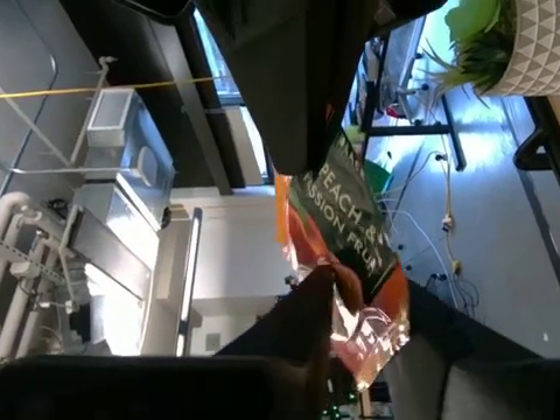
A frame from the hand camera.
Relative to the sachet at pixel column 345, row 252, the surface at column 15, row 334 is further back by 306 centimetres.
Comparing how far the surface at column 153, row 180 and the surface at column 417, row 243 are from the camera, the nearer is the surface at column 417, row 243.
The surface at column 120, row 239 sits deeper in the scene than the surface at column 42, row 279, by 83 centimetres.
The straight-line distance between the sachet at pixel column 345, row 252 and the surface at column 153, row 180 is 492 centimetres.
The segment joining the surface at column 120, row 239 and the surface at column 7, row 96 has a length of 162 centimetres.
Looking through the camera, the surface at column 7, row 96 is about 337 centimetres away.
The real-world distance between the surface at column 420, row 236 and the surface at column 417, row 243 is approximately 13 centimetres.
